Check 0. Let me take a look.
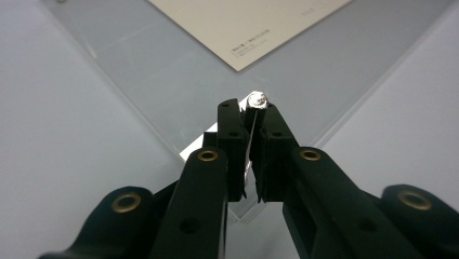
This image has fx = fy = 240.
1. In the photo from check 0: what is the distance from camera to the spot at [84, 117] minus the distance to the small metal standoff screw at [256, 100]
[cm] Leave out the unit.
5.5
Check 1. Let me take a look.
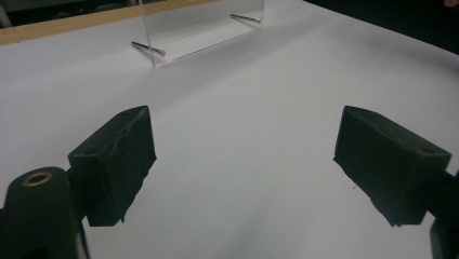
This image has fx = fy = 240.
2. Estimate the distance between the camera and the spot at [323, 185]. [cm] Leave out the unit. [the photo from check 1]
21.2
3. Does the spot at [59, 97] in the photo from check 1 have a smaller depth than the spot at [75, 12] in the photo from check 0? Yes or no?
No.
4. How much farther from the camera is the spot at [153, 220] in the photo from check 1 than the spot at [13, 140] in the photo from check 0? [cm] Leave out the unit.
3.5
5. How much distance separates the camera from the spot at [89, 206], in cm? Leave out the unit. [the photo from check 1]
7.1
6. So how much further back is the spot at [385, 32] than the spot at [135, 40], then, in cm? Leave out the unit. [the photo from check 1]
17.0
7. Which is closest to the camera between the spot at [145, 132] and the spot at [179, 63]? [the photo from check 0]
spot at [145, 132]
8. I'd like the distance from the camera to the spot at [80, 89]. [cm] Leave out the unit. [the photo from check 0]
15.8
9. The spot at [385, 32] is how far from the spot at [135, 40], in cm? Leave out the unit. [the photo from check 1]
52.7
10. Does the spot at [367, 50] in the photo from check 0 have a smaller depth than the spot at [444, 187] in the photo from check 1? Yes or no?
No.
